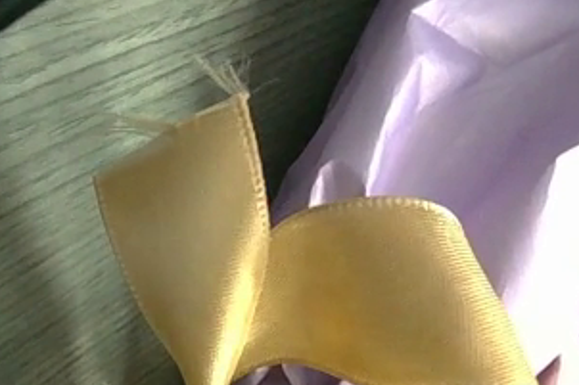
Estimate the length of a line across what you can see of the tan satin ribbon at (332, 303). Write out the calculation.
Actual size ≈ 4.6 cm
Edge pixels: (185, 380), (464, 236)
Size in the image = √((464 − 185)² + (380 − 236)²) = 314 px
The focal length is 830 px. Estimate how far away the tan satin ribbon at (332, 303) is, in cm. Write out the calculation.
Depth = focal length × actual size / size in the image = 830 × 4.6 / 314 = 12.2 cm
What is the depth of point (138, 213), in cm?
12.0
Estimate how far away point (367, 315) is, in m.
0.120
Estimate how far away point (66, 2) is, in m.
0.142
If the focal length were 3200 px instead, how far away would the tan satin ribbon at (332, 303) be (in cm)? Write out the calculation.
Depth = focal length × actual size / size in the image = 3200 × 4.6 / 314 = 46.9 cm
